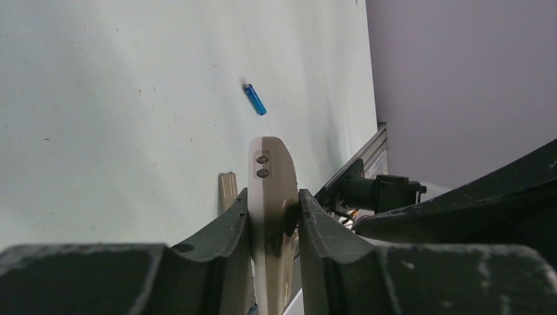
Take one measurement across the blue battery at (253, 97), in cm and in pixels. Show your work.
Physical size: about 4.3 cm
Edge pixels: (246, 85), (263, 114)
Size in the image = sqrt((263 - 246)^2 + (114 - 85)^2) = 34 px
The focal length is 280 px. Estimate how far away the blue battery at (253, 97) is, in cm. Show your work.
Distance = focal length * physical size / size in the image = 280 * 4.3 / 34 = 35.4 cm
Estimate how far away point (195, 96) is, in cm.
28.8
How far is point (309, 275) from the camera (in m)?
0.090
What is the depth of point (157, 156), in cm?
25.9
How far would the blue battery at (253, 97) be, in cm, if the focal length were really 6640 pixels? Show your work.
Distance = focal length * physical size / size in the image = 6640 * 4.3 / 34 = 839.8 cm
